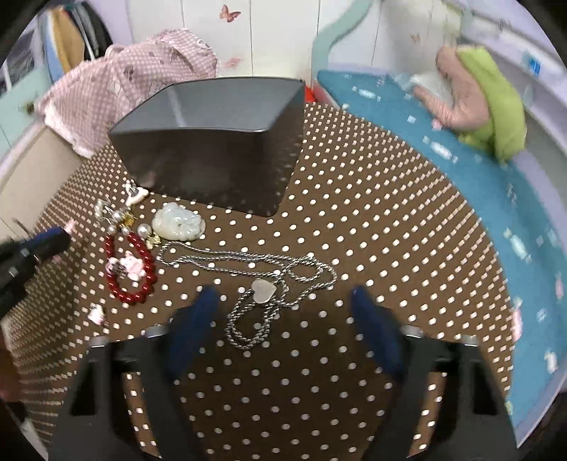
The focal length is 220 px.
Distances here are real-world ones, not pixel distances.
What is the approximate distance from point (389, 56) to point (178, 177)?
1.639 metres

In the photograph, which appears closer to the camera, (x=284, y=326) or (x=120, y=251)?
(x=284, y=326)

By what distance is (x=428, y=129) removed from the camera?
78.0 centimetres

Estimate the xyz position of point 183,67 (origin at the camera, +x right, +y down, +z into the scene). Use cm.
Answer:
(-45.9, -74.9, 71.8)

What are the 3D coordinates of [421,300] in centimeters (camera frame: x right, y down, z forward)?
(9.3, 4.7, 12.1)

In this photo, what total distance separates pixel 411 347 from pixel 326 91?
4.036ft

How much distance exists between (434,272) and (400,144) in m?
0.158

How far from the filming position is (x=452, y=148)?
713 millimetres

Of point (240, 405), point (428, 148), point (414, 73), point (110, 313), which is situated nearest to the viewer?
point (240, 405)

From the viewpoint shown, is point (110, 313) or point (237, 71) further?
point (237, 71)

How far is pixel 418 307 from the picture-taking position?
11.9 centimetres

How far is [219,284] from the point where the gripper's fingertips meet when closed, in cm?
4.2

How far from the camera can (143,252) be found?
0.459 ft

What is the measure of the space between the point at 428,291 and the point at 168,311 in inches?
6.94

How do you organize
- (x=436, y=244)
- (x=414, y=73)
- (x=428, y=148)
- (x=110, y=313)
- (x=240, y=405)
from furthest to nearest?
(x=414, y=73) → (x=428, y=148) → (x=436, y=244) → (x=110, y=313) → (x=240, y=405)

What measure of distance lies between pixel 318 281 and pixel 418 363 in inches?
3.36

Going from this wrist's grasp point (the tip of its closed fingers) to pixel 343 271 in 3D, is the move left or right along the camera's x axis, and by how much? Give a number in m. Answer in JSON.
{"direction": "right", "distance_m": 0.038}

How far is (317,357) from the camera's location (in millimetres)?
108

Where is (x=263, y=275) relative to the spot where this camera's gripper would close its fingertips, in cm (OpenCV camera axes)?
(-1.3, -0.8, 0.7)

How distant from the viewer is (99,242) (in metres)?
0.151

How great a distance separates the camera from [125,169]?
20.6 centimetres

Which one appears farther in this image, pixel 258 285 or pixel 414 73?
pixel 414 73

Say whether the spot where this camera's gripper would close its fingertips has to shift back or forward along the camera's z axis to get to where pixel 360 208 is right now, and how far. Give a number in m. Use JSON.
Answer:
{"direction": "forward", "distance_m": 0.036}

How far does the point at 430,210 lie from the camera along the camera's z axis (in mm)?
163

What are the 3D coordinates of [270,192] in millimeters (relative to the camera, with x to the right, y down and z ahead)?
(-8, -25, 137)

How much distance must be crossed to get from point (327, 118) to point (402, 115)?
0.873 m

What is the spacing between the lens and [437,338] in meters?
0.105
